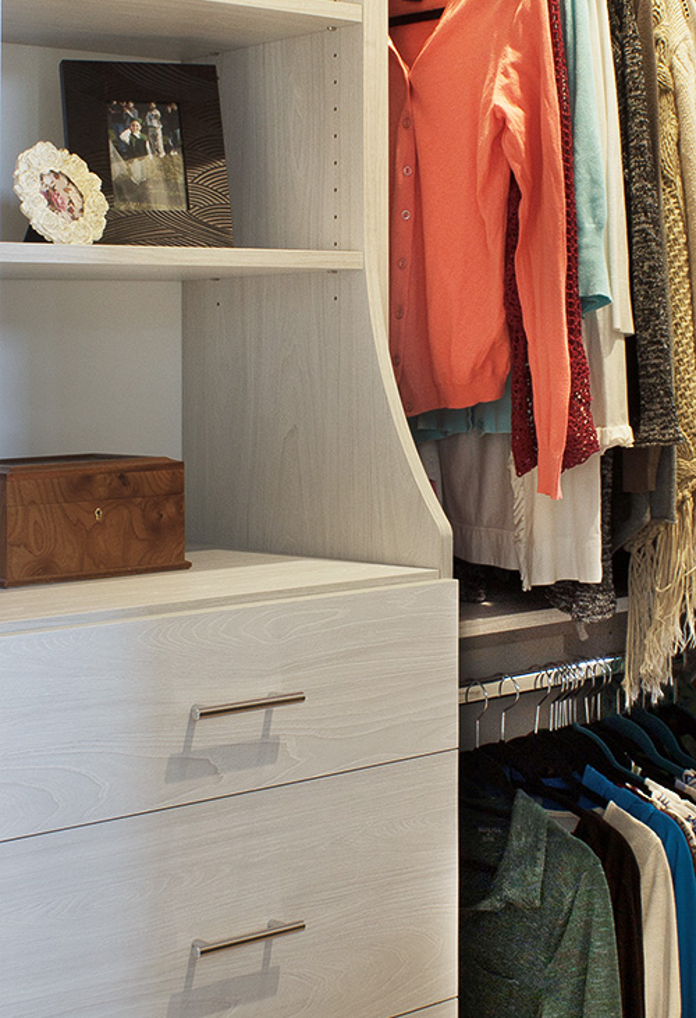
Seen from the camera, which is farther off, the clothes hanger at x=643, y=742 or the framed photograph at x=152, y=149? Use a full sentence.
In this photo, of the clothes hanger at x=643, y=742 and the framed photograph at x=152, y=149, the more distant one is the clothes hanger.

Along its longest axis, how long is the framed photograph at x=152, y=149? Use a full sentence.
The longest side of the framed photograph at x=152, y=149 is approximately 0.31m.

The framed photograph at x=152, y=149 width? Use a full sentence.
The estimated width of the framed photograph at x=152, y=149 is 0.19m.

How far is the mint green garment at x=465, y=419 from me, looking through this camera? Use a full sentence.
The distance from the camera to the mint green garment at x=465, y=419 is 2.82m.

